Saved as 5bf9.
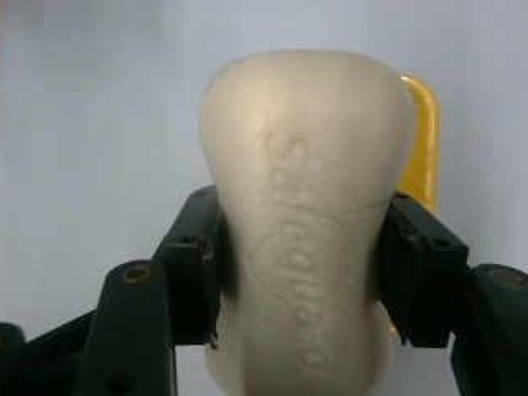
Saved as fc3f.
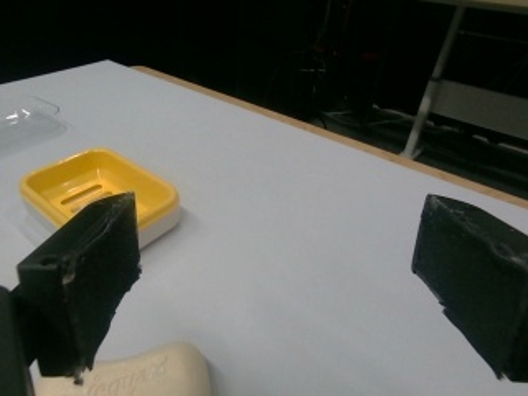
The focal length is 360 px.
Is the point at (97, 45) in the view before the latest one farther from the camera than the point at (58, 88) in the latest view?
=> Nope.
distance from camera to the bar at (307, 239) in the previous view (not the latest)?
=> 6.7 cm.
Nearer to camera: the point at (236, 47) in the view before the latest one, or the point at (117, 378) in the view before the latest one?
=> The point at (117, 378) in the view before the latest one.
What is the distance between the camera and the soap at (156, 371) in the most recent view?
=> 18.5 cm.
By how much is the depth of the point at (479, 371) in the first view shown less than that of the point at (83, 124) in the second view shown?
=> 41.6 cm.
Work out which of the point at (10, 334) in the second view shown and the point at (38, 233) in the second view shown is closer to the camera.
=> The point at (10, 334) in the second view shown.
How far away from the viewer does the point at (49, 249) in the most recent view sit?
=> 6.2 cm.
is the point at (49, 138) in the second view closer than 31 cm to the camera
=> Nope.
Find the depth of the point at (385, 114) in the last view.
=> 195.1 cm.
